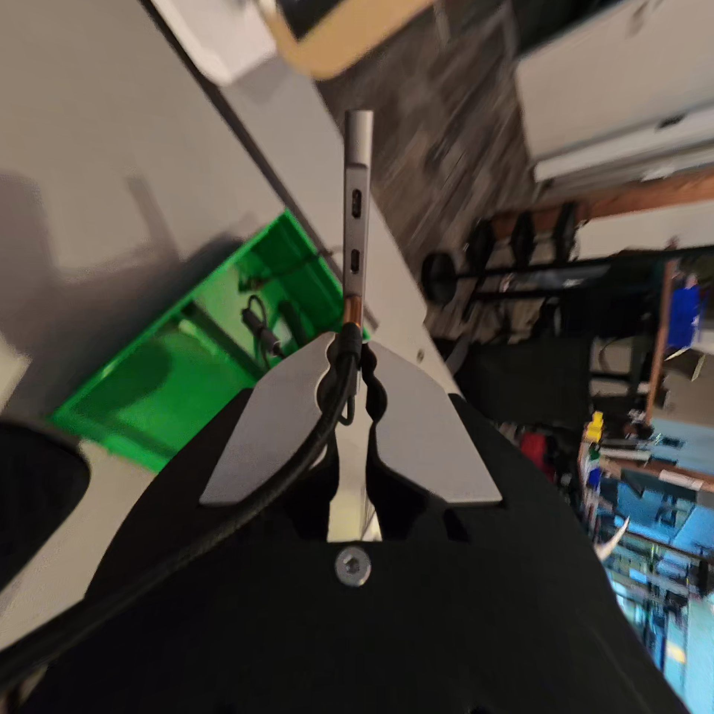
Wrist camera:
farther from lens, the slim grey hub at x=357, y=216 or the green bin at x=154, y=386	The green bin.
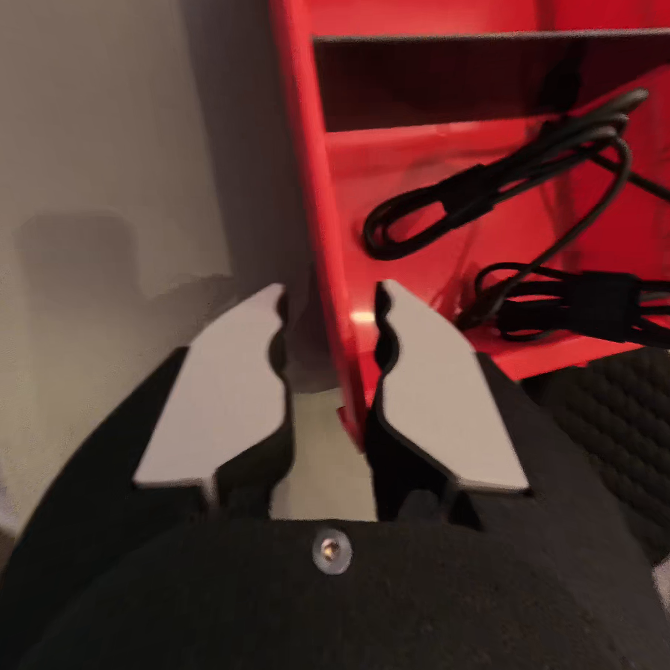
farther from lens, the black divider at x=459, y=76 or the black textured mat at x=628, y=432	The black textured mat.
